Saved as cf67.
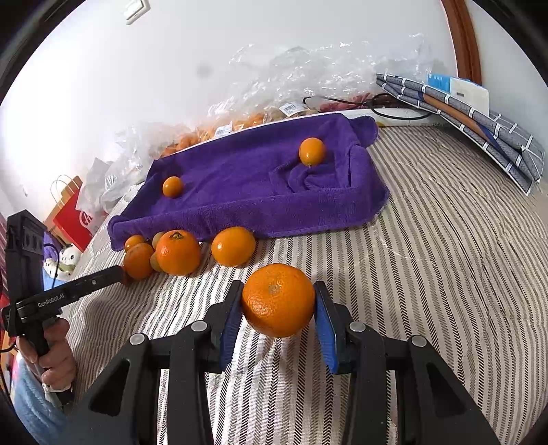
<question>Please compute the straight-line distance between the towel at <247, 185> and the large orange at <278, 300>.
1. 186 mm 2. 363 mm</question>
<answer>1</answer>
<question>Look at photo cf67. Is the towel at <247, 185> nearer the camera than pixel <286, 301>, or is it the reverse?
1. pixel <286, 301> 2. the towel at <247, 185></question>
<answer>1</answer>
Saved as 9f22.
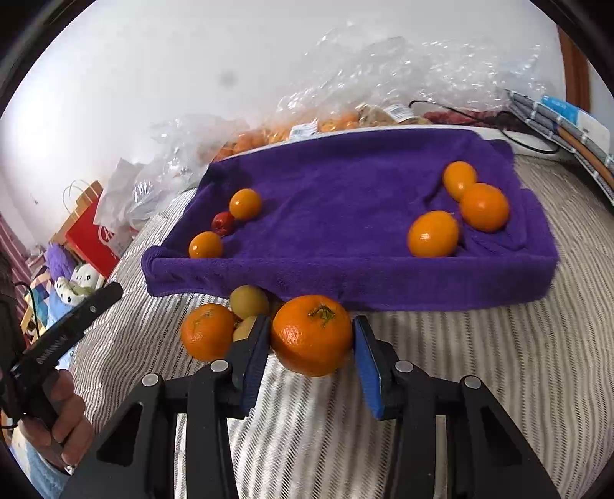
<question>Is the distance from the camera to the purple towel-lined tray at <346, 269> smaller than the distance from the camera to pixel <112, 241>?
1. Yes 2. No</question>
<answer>1</answer>
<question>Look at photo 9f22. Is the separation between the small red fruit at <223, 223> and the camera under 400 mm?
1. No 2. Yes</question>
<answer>2</answer>
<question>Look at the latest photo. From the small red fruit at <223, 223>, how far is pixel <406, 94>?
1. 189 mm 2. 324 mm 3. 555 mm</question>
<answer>2</answer>
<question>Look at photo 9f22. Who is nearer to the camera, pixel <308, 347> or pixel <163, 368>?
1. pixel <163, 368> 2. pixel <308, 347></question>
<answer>2</answer>
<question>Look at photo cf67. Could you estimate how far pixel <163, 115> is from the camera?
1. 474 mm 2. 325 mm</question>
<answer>1</answer>
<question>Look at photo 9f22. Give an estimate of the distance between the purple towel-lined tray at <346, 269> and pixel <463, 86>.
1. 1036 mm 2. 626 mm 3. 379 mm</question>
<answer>3</answer>
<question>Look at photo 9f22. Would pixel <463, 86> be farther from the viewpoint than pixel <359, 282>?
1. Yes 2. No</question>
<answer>1</answer>
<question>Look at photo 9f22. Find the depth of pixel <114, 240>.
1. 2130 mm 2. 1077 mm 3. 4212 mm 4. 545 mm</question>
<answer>4</answer>
